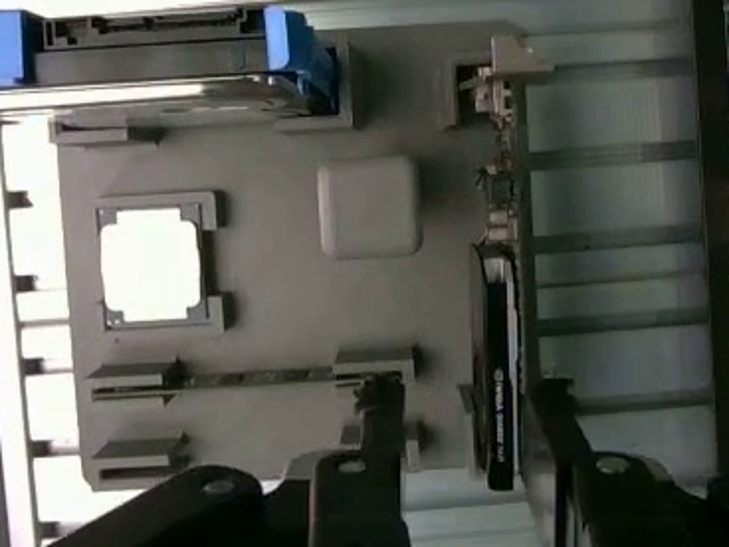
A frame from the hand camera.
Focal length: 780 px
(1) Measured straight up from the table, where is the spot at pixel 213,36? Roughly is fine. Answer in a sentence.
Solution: It's 154 mm up.
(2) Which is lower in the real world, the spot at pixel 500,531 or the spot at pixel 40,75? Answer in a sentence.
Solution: It's the spot at pixel 500,531.
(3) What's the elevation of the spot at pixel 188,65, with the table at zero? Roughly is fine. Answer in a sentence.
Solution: It's 155 mm up.
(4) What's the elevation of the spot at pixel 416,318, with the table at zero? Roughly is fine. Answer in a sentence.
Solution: Its height is 0 mm.
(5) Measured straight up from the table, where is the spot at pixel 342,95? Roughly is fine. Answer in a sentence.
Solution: Its height is 43 mm.
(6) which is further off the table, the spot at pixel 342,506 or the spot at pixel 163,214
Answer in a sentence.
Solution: It's the spot at pixel 342,506.
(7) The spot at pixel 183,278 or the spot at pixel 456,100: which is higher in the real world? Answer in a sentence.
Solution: It's the spot at pixel 456,100.
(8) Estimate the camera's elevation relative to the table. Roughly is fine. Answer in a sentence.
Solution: It's 367 mm up.
